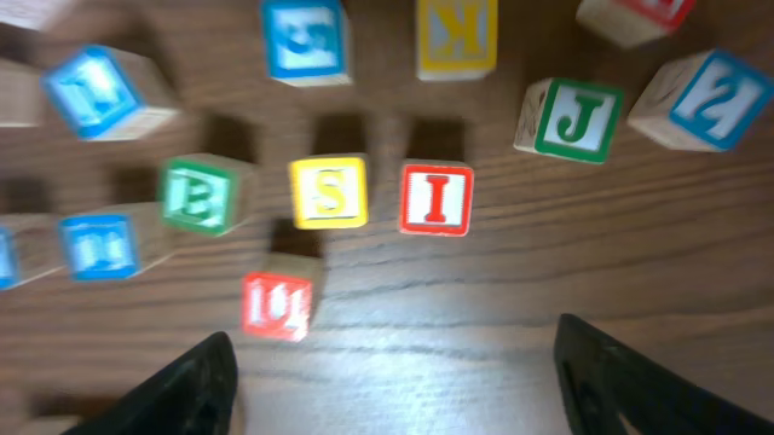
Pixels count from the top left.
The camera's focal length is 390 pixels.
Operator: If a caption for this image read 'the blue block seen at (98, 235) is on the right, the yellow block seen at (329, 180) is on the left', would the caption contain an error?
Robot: yes
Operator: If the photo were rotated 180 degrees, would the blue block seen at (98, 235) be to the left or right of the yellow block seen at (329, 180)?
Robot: right
